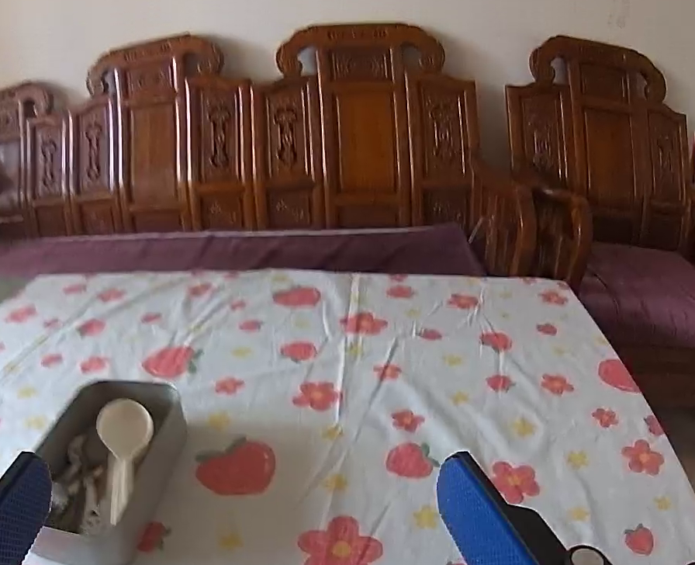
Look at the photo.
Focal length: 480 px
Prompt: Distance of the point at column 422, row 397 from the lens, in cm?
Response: It's roughly 54.0 cm from the lens.

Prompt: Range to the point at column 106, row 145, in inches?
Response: I'd say 58.7 in.

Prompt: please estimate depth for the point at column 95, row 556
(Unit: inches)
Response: Somewhere near 11.4 in.

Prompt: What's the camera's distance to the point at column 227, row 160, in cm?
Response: It's roughly 147.0 cm from the lens.

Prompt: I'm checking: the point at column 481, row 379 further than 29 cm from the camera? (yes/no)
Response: yes

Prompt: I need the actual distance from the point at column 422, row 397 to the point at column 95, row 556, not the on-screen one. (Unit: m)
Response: I'd say 0.383 m.

